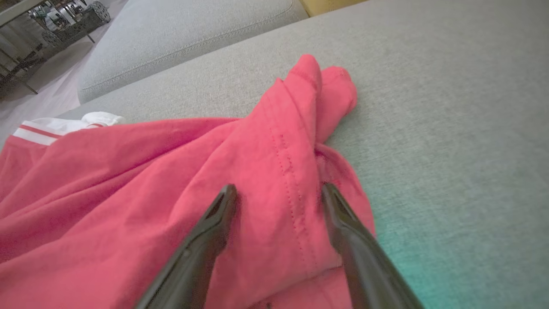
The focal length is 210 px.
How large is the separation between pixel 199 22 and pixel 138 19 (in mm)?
196

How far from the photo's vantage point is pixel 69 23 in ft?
6.591

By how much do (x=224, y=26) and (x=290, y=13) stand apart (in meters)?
0.134

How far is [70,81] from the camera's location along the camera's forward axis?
147.0 cm

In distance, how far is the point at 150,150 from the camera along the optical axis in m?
0.163

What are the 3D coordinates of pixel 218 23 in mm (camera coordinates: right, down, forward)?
(-112, -293, 411)

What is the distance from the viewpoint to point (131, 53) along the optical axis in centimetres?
43.0

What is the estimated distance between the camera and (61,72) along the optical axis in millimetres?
1657

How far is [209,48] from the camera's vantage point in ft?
1.380

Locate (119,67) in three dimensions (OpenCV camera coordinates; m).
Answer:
(-0.324, -0.218, 0.429)

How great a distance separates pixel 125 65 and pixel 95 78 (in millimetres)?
77

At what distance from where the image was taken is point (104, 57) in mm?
449

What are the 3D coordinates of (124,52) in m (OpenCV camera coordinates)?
(-0.318, -0.252, 0.434)

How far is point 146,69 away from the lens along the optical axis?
42.7 cm

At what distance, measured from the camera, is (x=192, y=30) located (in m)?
0.415
